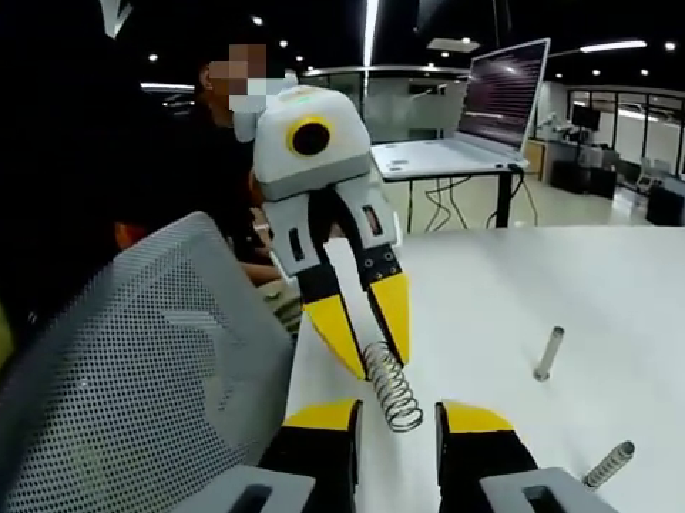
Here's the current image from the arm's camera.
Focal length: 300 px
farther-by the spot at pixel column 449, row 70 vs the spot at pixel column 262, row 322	476.5 cm
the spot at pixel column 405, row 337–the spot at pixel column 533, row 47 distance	56.0 cm
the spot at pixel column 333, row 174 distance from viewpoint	19.6 cm
